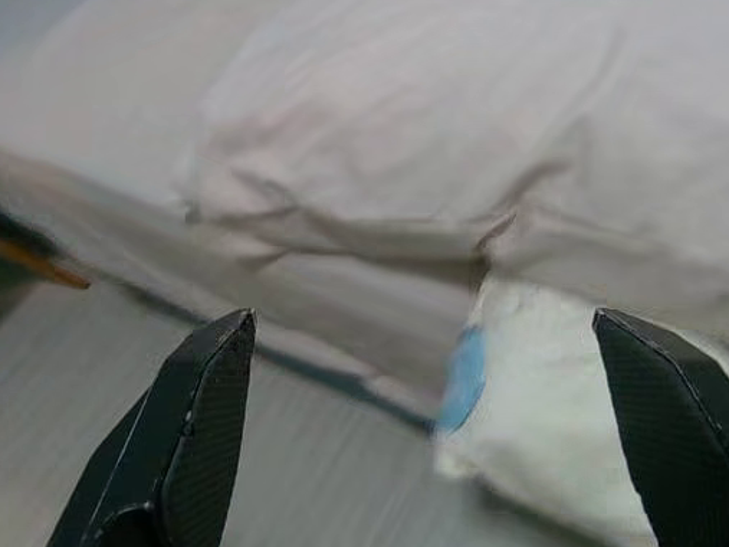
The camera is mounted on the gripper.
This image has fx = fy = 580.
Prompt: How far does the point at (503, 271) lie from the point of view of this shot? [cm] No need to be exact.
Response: 41

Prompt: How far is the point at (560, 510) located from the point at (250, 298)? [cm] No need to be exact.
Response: 43

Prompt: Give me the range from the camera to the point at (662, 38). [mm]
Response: 341

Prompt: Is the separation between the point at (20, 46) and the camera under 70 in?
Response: yes

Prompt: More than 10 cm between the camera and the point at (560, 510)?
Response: yes

